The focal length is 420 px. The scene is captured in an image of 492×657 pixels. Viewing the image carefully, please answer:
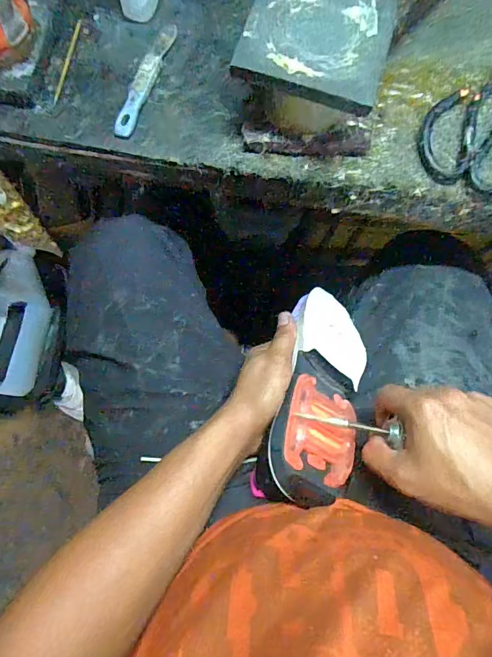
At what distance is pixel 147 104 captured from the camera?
399mm

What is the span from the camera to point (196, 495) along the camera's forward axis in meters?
0.336

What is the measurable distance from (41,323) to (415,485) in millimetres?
697

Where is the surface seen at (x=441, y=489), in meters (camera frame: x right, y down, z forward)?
(0.141, 0.116, 0.303)

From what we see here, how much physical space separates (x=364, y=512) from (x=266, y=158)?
322 mm

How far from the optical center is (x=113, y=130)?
1.289ft

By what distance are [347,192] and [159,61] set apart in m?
0.223

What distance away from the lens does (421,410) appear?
0.315 m

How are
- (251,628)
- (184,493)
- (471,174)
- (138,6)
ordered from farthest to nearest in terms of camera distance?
1. (138,6)
2. (471,174)
3. (184,493)
4. (251,628)

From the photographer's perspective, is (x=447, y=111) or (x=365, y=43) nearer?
(x=365, y=43)

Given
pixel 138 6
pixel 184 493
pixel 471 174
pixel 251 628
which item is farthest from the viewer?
pixel 138 6

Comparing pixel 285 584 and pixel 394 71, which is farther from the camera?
pixel 394 71

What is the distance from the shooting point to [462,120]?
1.294 ft

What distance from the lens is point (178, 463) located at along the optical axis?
1.131 ft

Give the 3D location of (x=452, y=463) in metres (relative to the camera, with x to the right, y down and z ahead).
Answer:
(0.147, 0.096, 0.298)

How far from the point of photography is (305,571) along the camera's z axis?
27.8 centimetres

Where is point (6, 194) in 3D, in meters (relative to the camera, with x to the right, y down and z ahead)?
(-0.275, -0.154, 0.482)

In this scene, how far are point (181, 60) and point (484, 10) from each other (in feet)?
1.021

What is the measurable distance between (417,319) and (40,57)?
46.0cm

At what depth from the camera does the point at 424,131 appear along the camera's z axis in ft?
1.266

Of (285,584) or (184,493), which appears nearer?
(285,584)

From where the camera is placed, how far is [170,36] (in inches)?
16.43

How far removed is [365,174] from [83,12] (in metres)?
0.328
